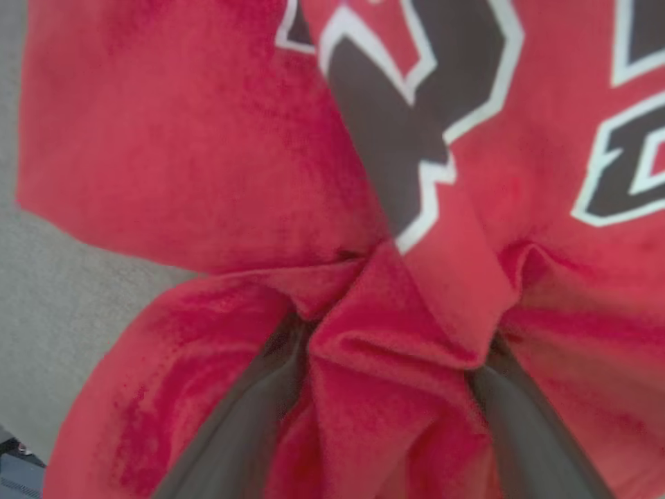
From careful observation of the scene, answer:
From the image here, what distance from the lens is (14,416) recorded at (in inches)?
5.87

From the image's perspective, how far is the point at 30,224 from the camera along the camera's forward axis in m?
0.127

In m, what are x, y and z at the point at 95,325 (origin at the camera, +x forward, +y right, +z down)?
(0.125, -0.081, 0.026)

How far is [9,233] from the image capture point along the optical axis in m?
0.131

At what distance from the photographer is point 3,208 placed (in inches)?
5.12

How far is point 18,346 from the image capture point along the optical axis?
0.138 meters

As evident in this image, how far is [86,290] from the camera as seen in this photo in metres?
0.124

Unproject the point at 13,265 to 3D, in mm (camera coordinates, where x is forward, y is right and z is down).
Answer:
(132, -115, 6)

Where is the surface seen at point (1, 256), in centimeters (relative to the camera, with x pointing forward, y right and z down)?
(13.3, -12.1, 0.2)

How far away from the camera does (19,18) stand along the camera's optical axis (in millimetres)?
118

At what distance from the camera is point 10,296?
135 millimetres

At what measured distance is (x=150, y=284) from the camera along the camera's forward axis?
0.385ft
